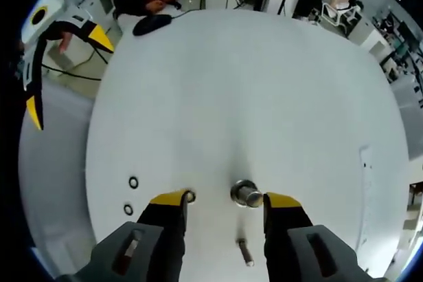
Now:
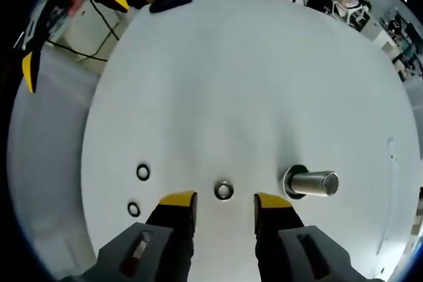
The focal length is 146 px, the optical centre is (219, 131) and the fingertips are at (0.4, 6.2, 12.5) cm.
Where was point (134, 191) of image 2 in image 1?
[127, 196]
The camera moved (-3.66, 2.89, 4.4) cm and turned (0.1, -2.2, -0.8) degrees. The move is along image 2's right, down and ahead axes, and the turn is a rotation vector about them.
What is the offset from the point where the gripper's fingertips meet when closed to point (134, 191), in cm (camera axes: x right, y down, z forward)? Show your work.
In image 1: (127, 196)
Lens distortion: too large to triangulate
Depth: about 13.3 cm
Right of the camera: about -9.5 cm
Down from the camera: about 6.7 cm
From the fingertips = (right, down, depth) - fingertips = (-9.5, 6.7, 13.3) - (0.4, 6.2, 12.5) = (-9.9, 0.5, 0.8) cm
Is that point where the fingertips would close? no
